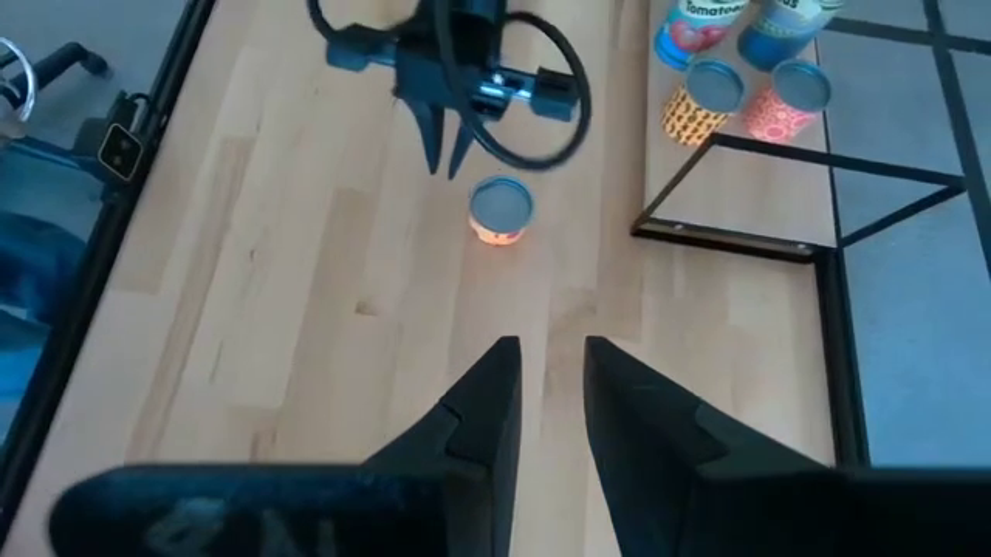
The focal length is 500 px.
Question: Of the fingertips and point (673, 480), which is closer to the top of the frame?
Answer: The fingertips are nearer the top of the frame than point (673, 480).

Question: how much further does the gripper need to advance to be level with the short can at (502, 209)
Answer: The along-axis distance from the fingertips to the short can at (502, 209) works out to 39.7 cm.

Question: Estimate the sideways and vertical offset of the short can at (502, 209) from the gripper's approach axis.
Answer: To center the short can at (502, 209) on the tool axis, the gripper moves 0.2 cm to the left and 5.9 cm down.

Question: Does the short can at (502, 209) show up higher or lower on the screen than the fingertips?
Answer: The short can at (502, 209) is higher in the picture.

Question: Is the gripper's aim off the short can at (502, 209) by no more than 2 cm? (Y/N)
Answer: N

